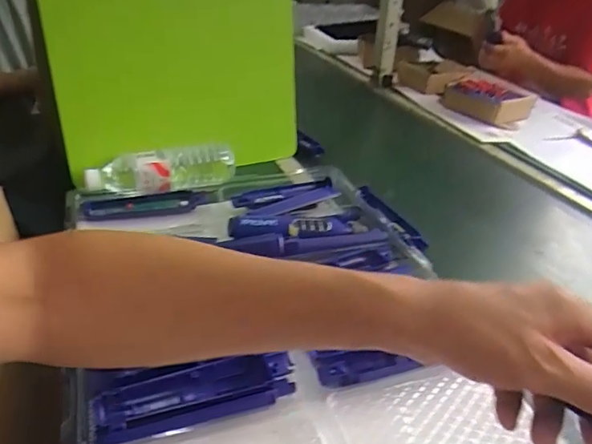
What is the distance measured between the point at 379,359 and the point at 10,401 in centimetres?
40.4

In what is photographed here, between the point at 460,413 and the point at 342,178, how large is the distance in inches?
20.46

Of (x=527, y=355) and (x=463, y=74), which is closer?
(x=527, y=355)

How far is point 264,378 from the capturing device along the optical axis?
1.518 feet

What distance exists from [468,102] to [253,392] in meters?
1.157

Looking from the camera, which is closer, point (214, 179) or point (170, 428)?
point (170, 428)

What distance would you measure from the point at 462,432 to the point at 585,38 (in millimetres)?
1541

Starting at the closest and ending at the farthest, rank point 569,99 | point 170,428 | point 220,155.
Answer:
point 170,428 → point 220,155 → point 569,99

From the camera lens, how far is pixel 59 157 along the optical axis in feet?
4.612

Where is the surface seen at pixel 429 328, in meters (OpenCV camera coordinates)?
(0.077, 0.061, 0.286)

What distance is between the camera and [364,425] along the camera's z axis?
1.496 ft

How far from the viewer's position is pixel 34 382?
546 mm

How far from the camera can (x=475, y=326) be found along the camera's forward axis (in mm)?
281

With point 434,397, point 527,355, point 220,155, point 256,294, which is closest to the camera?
point 527,355

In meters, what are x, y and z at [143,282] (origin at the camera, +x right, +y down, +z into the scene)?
(-0.096, 0.038, 0.315)

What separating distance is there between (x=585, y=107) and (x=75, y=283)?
5.948 ft

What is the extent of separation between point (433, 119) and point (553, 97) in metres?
0.573

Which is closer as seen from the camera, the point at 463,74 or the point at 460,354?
the point at 460,354

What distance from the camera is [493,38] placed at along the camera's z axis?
59.85 inches

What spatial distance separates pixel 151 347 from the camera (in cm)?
33.1

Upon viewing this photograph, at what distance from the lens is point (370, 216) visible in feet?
2.575

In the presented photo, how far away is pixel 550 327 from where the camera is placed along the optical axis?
28.7cm

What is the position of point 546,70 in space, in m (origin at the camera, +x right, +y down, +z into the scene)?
(0.795, -0.479, 1.580)
